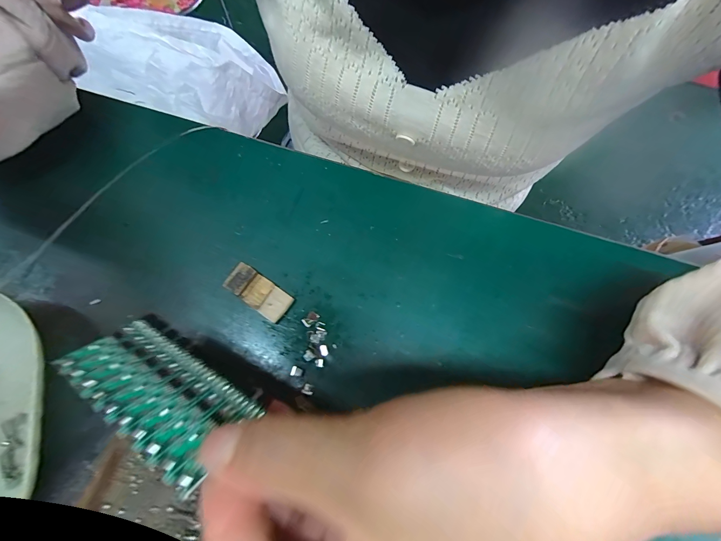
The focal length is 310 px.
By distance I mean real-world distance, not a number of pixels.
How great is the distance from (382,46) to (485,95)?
0.234 feet

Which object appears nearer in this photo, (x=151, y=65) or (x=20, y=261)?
(x=20, y=261)

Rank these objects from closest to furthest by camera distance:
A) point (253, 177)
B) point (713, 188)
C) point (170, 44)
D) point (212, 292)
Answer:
point (212, 292) → point (253, 177) → point (170, 44) → point (713, 188)

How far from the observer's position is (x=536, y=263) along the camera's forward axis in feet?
0.661

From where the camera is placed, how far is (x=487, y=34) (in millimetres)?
176

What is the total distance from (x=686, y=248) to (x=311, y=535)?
2.730 ft

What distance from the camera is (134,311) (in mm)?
182

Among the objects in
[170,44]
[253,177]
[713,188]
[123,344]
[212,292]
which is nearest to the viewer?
[123,344]

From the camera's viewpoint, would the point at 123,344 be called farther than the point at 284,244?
No

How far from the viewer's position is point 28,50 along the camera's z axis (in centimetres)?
16.5

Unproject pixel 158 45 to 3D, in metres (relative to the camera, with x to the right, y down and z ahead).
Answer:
(-0.361, -0.402, 0.561)

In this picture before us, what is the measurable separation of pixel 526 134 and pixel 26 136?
294mm

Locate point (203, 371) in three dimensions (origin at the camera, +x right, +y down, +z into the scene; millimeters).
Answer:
(-63, 40, 126)

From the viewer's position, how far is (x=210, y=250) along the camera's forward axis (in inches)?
7.64

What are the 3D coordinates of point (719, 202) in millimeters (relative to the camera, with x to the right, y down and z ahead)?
(1277, -243, 1117)

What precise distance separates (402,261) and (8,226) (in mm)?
247

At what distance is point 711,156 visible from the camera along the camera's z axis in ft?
3.763

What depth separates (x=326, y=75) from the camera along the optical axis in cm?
21.7

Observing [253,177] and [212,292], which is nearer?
[212,292]

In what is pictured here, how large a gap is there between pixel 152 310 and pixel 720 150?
1.769 m

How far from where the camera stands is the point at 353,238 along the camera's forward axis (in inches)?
7.83

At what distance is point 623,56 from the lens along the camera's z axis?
0.510 feet

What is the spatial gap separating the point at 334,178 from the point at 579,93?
0.150m
